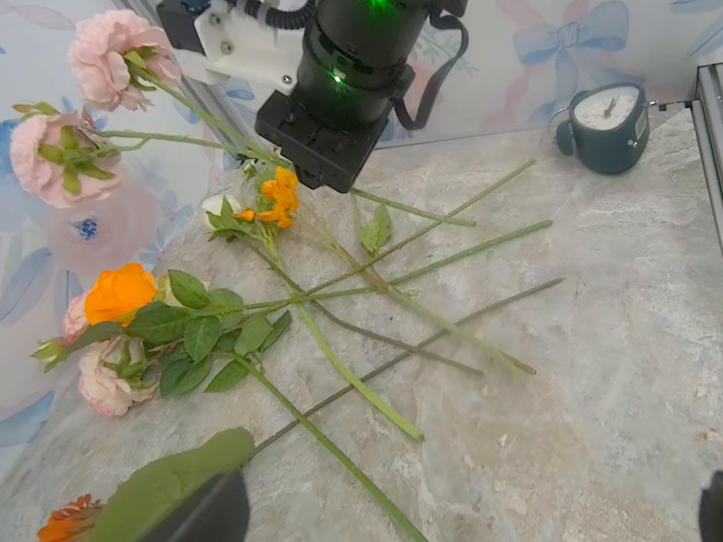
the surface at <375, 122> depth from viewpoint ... 29.1 cm
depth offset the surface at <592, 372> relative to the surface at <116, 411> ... -21.0 cm
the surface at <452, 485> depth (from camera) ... 36.9 cm
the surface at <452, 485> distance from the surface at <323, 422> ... 13.5 cm
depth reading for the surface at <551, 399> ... 36.5 cm
